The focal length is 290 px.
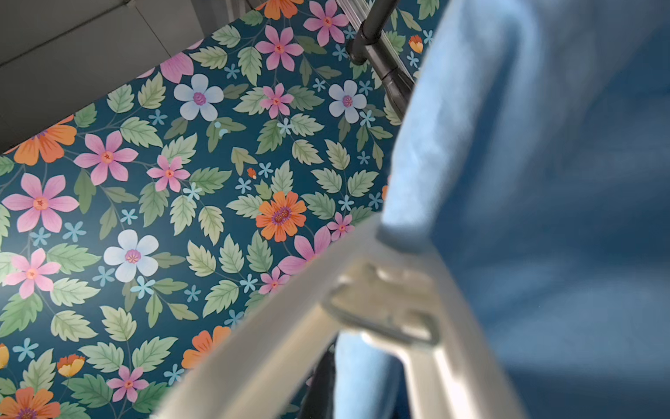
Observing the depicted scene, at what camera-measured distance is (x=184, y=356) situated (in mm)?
561

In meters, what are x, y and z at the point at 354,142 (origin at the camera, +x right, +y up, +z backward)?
(0.045, 0.138, -0.639)

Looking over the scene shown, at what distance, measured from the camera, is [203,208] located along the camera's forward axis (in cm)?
56.8

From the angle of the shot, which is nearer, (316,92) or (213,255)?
(213,255)

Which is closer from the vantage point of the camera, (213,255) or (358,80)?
(213,255)

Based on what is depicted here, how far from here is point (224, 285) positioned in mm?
577

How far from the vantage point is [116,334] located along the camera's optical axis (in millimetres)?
534

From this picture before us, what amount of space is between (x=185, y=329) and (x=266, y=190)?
0.931 ft

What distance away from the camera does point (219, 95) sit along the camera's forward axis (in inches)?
22.57

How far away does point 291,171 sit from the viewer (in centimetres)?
60.8

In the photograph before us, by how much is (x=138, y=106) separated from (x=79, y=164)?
0.135 m

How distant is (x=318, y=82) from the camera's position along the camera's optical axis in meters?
0.619

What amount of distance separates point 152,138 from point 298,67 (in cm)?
31.1

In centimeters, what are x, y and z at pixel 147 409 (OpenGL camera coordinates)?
(-33.6, -33.4, -54.7)

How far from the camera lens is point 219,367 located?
0.049 meters

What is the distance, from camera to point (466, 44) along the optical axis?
4.8cm

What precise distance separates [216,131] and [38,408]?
0.522 metres

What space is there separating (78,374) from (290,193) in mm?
463

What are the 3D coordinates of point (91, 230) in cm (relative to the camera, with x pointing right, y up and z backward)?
(-42.7, -3.4, -52.4)

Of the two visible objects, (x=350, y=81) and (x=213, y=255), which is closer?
(x=213, y=255)

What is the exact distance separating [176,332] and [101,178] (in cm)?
29.0
